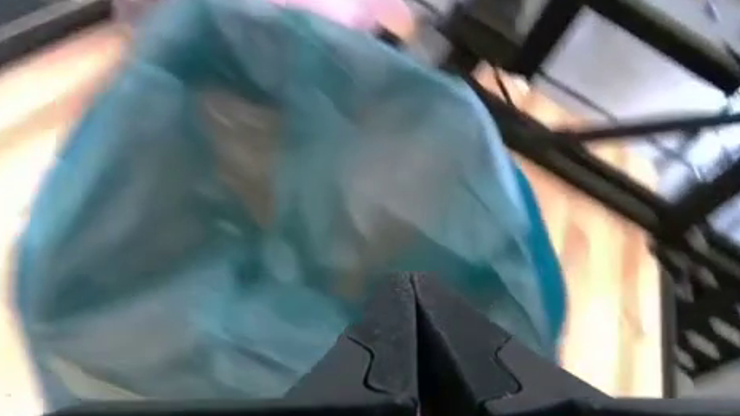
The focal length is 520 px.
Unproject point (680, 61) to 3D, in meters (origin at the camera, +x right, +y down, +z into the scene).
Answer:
(0.541, -0.256, 0.896)

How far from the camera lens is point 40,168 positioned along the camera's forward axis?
0.44 meters

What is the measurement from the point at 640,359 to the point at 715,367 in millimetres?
339

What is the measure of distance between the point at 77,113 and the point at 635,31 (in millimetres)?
878

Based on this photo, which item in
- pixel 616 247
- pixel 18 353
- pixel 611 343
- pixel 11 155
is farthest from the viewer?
pixel 616 247

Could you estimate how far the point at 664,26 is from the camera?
0.88 metres

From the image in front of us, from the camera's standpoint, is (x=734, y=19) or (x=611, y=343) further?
(x=734, y=19)

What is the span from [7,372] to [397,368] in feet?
1.24

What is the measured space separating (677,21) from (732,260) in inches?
16.67

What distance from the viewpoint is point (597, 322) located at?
0.58m

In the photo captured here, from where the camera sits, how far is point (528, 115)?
29.75 inches

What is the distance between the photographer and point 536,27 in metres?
0.94

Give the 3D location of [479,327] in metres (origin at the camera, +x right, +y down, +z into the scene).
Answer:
(0.016, 0.018, 0.077)

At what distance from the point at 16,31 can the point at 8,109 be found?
0.10 metres

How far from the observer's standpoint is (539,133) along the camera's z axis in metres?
0.71

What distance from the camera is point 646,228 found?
720mm

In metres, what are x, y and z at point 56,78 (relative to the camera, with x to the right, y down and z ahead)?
(-0.309, -0.127, 0.503)

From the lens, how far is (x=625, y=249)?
681mm

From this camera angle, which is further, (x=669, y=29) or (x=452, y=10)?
(x=669, y=29)

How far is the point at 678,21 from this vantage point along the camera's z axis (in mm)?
879

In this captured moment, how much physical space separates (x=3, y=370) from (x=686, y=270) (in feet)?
2.54

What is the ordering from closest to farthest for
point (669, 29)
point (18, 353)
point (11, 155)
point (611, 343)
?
point (18, 353) → point (11, 155) → point (611, 343) → point (669, 29)

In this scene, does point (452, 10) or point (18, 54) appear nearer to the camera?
point (18, 54)
